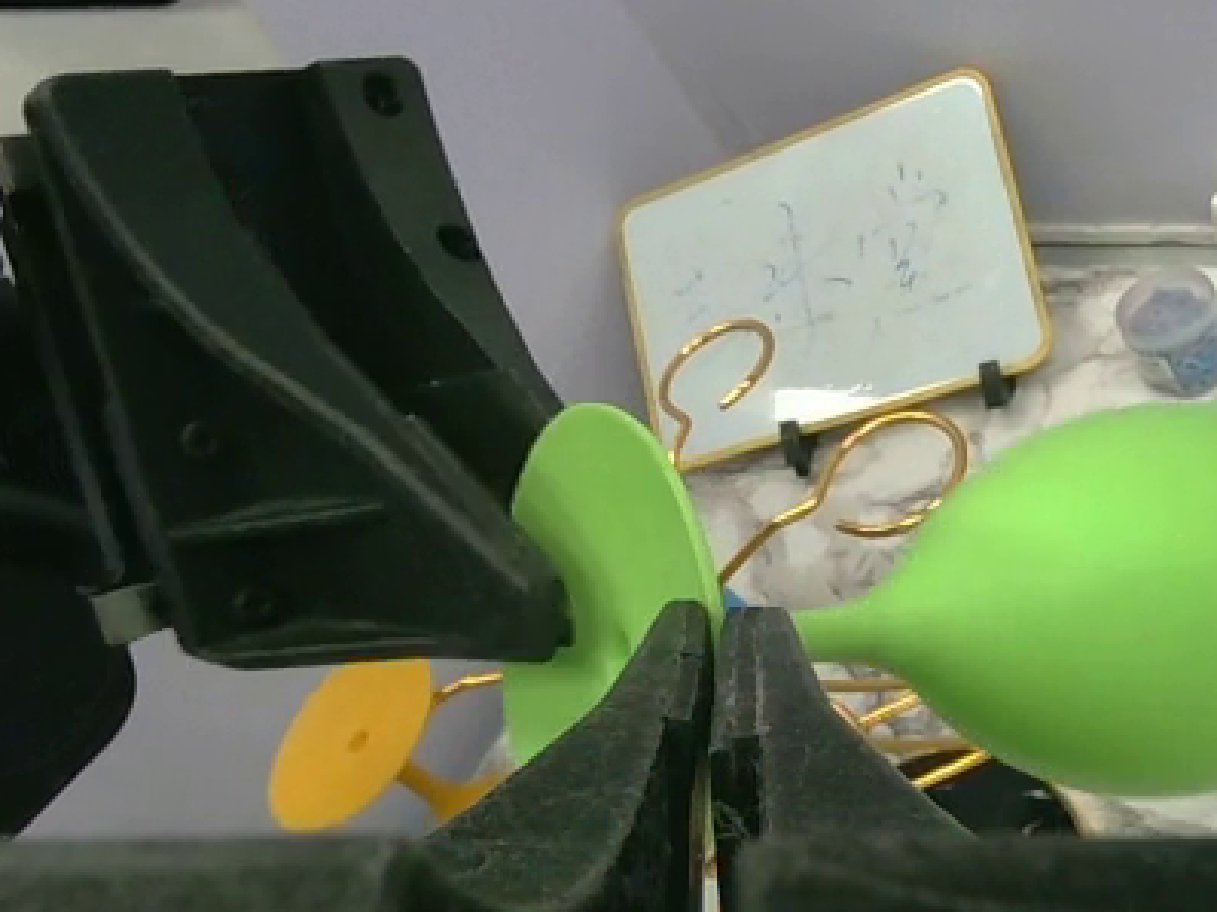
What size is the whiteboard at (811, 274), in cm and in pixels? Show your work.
Real span: about 29.2 cm
Opposite edges: (636, 326), (1019, 213)
Span in the image = sqrt((1019 - 636)^2 + (326 - 213)^2) = 399 px
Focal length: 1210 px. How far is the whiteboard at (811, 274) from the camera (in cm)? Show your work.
Depth = focal length * real span / span in the image = 1210 * 29.2 / 399 = 88.6 cm
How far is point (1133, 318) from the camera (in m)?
0.729
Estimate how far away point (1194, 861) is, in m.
0.034
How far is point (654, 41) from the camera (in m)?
0.931
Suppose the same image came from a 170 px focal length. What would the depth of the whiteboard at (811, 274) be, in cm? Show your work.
Depth = focal length * real span / span in the image = 170 * 29.2 / 399 = 12.4 cm
